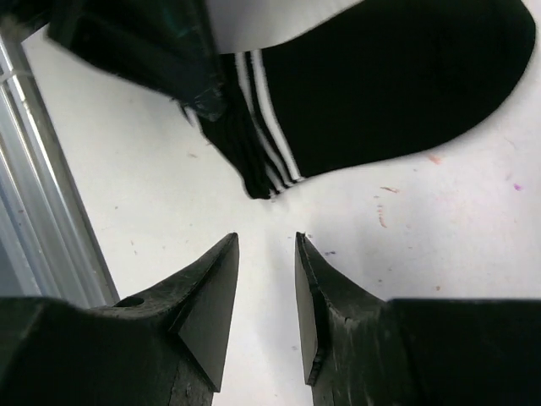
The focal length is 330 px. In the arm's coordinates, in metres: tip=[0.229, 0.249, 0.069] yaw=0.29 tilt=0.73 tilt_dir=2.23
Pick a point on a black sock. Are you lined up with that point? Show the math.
Black sock: pixel (395, 76)
Spot straight below the gripper: (299, 213)
Error right in the picture ≈ 0.051 m
Error up in the picture ≈ 0.077 m
Picture right, in the arm's axes = (cos(yaw), sin(yaw)) = (cos(0.29), sin(0.29)) = (0.958, 0.286)
Picture up, in the arm's axes = (-sin(yaw), cos(yaw)) = (-0.286, 0.958)
Move = error right × picture right + error up × picture up = 0.051 × (0.958, 0.286) + 0.077 × (-0.286, 0.958) = (0.027, 0.088) m
New position = tip + move = (0.229, 0.249) + (0.027, 0.088) = (0.256, 0.337) m
Length of the move = √(0.027² + 0.088²) = 0.092 m
Lined up (within 0.02 m)? 0.092 ≥ 0.02, so no
